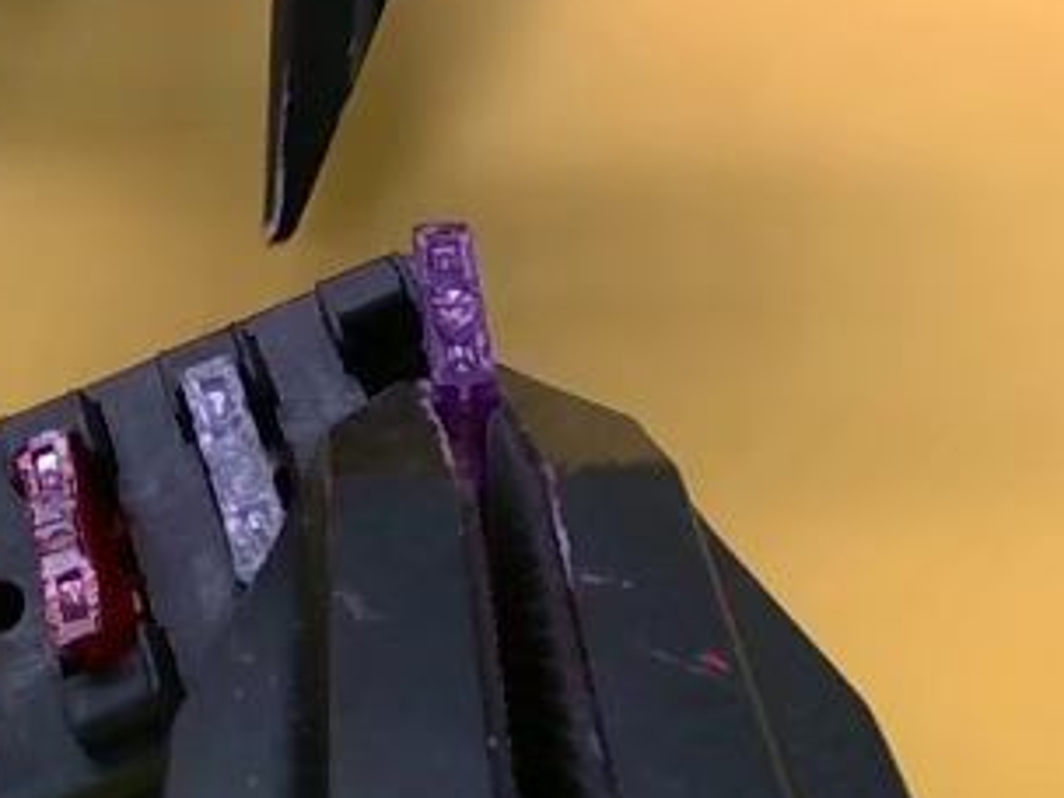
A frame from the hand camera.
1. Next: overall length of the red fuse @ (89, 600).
2.1 cm.
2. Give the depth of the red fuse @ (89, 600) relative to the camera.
11.1 cm.
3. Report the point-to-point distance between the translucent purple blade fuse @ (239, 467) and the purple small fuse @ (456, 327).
2.5 cm.
